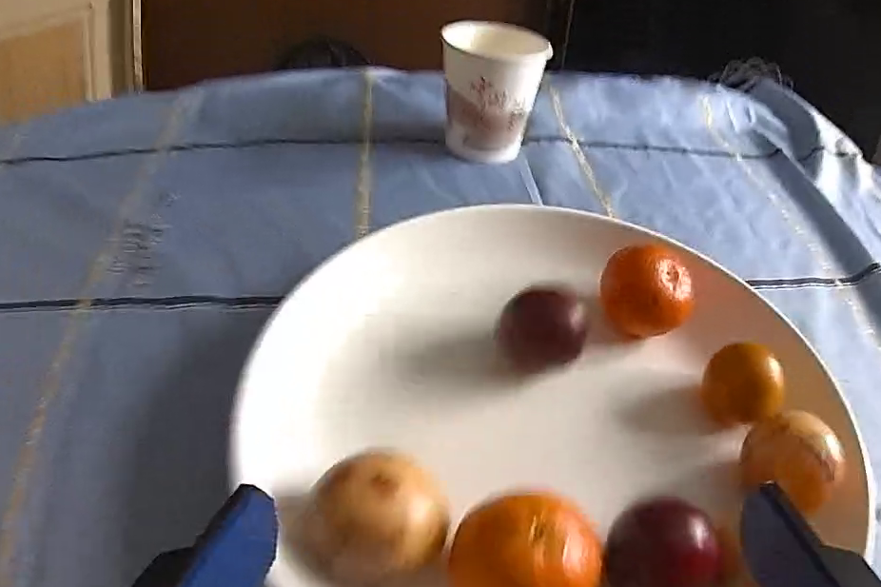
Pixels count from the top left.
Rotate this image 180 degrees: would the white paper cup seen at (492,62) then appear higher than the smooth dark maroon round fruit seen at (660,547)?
no
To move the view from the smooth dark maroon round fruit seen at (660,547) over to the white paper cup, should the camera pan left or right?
left
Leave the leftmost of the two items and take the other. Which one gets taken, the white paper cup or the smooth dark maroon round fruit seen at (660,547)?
the smooth dark maroon round fruit
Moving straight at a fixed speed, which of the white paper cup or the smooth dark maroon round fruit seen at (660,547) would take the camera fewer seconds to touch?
the smooth dark maroon round fruit
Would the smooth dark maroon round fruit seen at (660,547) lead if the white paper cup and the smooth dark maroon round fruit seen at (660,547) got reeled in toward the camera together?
yes
